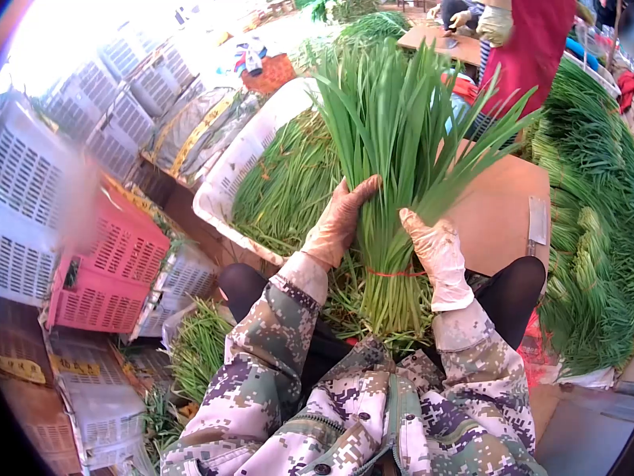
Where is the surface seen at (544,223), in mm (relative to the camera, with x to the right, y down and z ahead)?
(641, -35, 465)

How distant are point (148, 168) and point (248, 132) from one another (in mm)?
855

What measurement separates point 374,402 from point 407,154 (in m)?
0.33

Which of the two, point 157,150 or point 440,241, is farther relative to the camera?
point 157,150

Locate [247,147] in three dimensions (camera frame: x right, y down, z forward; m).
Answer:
(-0.268, -0.337, 0.854)

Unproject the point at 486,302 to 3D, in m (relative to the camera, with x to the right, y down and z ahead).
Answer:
(0.326, 0.130, 0.377)

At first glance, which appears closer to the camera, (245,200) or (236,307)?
(236,307)

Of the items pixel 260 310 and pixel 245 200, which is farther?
pixel 245 200

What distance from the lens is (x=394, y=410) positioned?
23.4 cm

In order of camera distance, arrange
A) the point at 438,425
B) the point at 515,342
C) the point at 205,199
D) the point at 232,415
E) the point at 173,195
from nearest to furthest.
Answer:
the point at 232,415 < the point at 438,425 < the point at 515,342 < the point at 205,199 < the point at 173,195

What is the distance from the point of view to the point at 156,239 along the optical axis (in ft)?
2.08

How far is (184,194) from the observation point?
118.7cm

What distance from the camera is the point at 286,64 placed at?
130.4cm

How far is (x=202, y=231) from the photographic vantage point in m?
1.16

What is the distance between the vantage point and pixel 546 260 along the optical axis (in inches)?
16.80

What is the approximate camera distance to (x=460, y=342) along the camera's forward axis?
10.86 inches

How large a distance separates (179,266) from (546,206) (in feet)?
3.99

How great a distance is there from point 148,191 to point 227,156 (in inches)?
36.05

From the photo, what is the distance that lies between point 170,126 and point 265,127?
1.744 feet

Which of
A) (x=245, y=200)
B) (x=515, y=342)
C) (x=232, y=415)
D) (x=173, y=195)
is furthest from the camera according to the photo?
(x=173, y=195)

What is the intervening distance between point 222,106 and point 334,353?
986mm

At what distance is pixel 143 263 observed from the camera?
1.964 feet

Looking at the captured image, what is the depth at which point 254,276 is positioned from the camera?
48.0 centimetres
